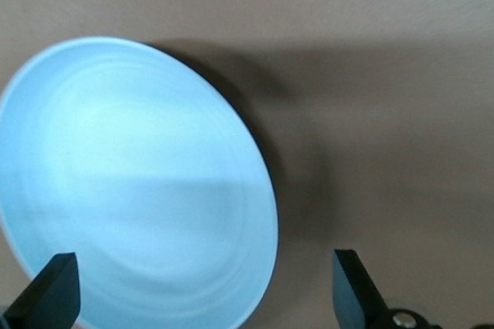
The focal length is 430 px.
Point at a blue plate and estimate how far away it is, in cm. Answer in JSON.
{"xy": [126, 166], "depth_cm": 27.6}
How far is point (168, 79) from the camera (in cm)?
25.0
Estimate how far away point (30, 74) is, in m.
0.26
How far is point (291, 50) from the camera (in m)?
0.23
